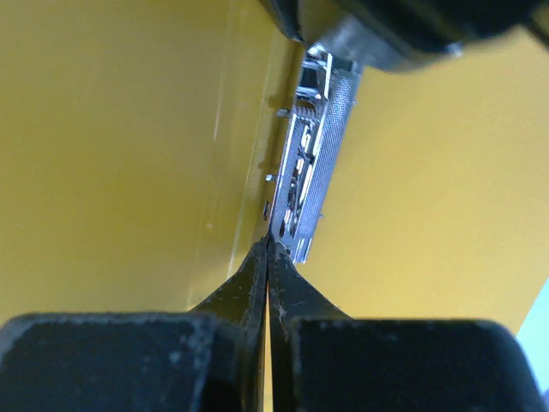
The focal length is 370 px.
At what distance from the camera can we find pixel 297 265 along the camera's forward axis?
171 millimetres

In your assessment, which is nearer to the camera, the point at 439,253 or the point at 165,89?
the point at 165,89

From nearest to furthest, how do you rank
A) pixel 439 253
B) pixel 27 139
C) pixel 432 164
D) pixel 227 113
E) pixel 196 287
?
1. pixel 27 139
2. pixel 227 113
3. pixel 196 287
4. pixel 432 164
5. pixel 439 253

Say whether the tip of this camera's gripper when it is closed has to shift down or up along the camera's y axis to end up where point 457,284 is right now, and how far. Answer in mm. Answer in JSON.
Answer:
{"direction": "down", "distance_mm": 34}

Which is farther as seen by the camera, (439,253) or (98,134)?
(439,253)

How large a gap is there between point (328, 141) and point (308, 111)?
15 millimetres

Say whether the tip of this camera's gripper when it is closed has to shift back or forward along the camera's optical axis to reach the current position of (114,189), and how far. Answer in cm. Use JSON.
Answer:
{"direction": "back", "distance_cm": 3.1}

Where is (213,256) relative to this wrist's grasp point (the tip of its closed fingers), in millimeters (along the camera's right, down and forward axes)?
(-21, 3, -2)

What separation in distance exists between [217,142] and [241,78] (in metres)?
0.023

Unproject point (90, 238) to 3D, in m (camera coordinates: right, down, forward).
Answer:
(-0.061, 0.011, 0.122)

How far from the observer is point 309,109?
135mm

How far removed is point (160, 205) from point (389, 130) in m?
0.100

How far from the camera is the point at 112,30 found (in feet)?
0.323

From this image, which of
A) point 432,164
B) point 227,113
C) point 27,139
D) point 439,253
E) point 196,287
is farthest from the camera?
point 439,253

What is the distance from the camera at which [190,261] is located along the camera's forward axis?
0.143 m

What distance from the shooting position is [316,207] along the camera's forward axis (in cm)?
15.5

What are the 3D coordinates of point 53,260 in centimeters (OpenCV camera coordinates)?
(-7.3, 1.8, 12.0)

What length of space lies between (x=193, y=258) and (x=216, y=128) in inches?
2.04

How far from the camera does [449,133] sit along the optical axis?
17.8 cm

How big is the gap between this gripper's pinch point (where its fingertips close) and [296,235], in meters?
0.015

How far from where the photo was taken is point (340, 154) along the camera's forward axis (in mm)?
154

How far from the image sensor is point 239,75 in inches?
4.74

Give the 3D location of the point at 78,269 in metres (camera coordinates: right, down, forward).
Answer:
(-0.067, 0.022, 0.125)

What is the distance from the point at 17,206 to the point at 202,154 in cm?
5.8

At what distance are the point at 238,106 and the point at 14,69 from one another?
63 mm

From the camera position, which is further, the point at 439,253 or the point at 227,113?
the point at 439,253

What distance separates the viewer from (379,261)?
198 mm
